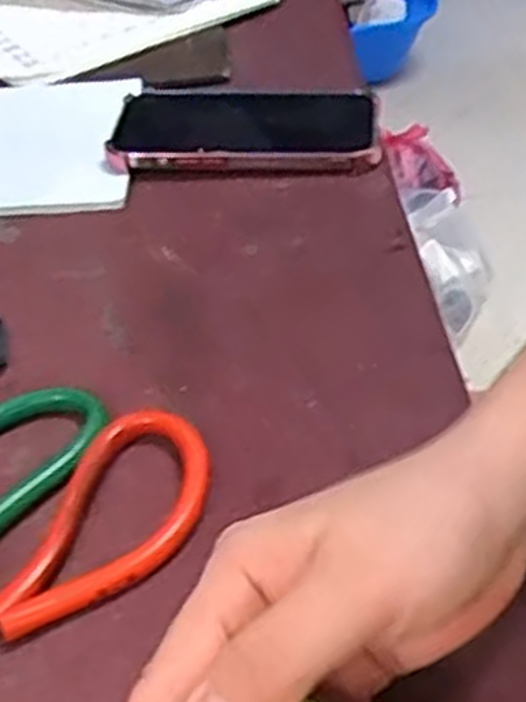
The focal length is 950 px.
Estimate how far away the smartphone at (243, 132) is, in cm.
54.9
